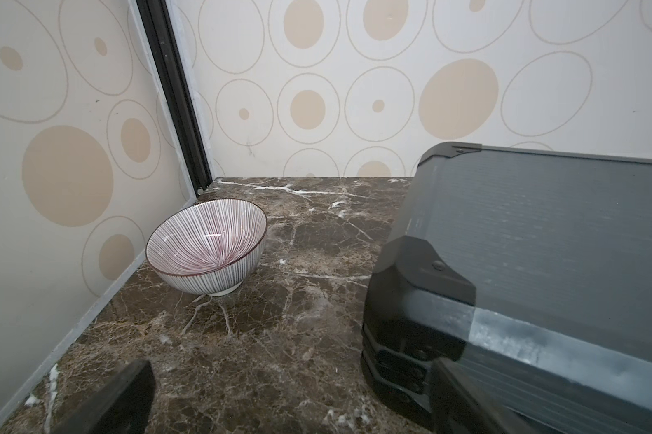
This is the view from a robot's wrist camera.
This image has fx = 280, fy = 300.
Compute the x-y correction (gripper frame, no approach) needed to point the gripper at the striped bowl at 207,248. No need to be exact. 9 cm to the left, 8 cm down
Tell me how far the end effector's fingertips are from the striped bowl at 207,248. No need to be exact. 23 cm
